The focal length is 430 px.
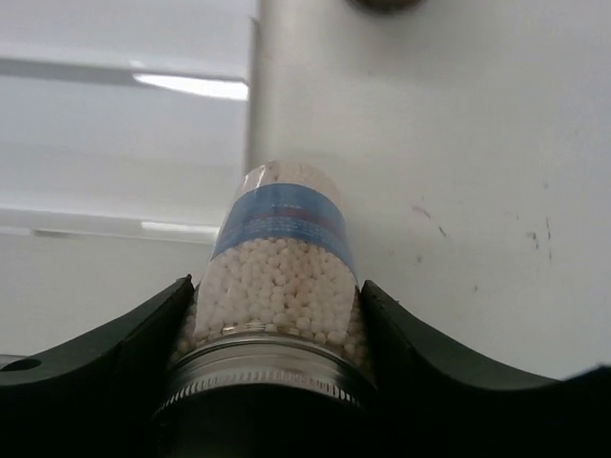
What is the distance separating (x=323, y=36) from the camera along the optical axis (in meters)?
0.275

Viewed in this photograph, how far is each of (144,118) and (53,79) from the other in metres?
0.062

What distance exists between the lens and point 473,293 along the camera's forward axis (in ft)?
1.066

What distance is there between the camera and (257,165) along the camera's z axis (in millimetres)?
296

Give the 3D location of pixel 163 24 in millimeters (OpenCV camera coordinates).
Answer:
(-89, -128, 266)

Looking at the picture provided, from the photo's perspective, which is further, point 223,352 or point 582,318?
point 582,318

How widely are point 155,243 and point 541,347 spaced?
311 millimetres

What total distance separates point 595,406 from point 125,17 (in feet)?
0.994

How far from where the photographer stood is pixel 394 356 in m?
0.100

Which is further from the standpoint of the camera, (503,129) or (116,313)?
(116,313)

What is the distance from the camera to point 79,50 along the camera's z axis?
0.879 feet

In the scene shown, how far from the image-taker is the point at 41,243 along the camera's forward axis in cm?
30.7

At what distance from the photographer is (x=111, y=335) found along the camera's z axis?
0.303ft

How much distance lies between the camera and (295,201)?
16.1 cm

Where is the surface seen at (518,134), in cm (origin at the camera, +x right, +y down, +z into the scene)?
(14.5, -6.5, 29.4)

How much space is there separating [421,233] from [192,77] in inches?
7.51

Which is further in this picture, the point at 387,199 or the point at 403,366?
the point at 387,199

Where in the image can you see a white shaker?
(282, 236)
